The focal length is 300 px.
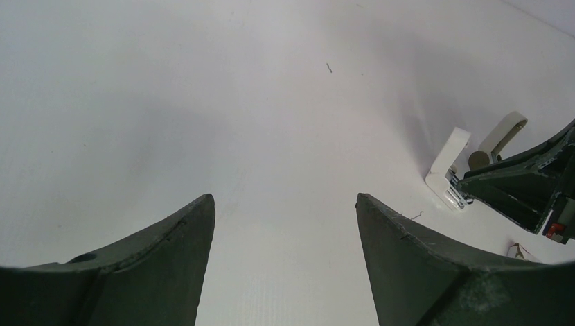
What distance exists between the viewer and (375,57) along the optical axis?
0.38 meters

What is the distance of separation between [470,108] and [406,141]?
15.0cm

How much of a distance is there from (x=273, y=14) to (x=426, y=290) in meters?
0.33

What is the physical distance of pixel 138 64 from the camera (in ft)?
0.83

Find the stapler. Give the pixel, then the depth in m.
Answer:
(447, 164), 0.305 m

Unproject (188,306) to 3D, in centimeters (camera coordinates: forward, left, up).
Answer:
(10.9, 3.7, -5.3)

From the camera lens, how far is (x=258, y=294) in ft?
0.75

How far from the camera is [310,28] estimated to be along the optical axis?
34.9 centimetres

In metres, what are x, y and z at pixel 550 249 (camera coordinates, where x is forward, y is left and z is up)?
(0.383, -0.345, -0.113)

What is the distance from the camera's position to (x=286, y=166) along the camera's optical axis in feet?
0.90

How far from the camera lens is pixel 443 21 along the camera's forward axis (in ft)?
1.54

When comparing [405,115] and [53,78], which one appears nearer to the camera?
[53,78]

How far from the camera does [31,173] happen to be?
199 mm

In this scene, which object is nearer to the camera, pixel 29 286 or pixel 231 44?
pixel 29 286

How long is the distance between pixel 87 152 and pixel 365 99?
27.5cm

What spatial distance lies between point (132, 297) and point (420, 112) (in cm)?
37.8

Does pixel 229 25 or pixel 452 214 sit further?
pixel 452 214

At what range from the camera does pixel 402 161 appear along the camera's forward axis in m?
0.33
